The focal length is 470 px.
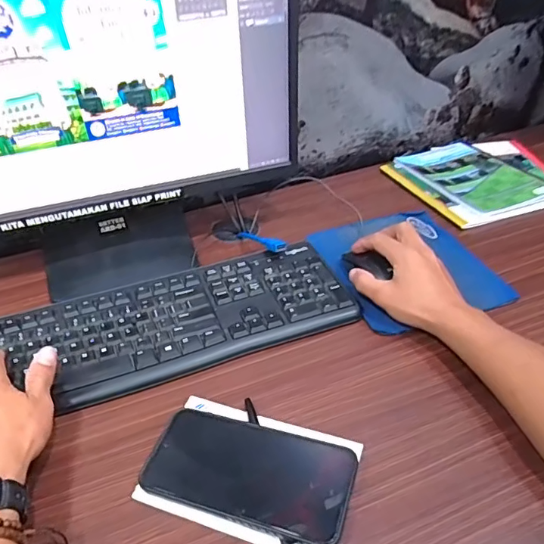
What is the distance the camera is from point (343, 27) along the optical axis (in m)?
0.713

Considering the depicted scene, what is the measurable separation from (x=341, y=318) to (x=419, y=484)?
0.625ft

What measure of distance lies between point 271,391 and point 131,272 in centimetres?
26.1

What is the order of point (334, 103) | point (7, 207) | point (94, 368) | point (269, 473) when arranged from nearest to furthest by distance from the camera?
point (269, 473) < point (94, 368) < point (7, 207) < point (334, 103)

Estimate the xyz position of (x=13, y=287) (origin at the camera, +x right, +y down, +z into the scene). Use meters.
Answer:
(-0.344, 0.024, 0.603)

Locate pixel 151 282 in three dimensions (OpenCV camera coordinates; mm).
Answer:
(-143, 16, 543)

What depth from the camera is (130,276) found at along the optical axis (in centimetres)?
57.4

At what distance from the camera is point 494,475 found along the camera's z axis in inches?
14.23

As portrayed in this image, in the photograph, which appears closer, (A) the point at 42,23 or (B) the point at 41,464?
(B) the point at 41,464

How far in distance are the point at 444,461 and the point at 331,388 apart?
114 millimetres

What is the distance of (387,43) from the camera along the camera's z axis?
74.1 centimetres

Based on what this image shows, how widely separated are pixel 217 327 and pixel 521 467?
0.977 feet

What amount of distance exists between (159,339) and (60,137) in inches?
9.72

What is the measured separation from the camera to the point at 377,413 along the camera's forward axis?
405mm

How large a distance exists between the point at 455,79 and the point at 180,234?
0.531 m

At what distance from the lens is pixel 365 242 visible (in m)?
0.540

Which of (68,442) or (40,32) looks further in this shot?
(40,32)

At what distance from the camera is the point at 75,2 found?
0.468m

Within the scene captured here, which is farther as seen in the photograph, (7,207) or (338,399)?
(7,207)

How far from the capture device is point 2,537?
0.887ft

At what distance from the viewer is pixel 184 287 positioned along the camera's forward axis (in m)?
0.537

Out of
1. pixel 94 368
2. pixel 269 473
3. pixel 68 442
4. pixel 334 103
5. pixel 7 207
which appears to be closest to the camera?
pixel 269 473

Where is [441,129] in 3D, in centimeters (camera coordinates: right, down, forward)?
(29.9, -24.4, 88.9)
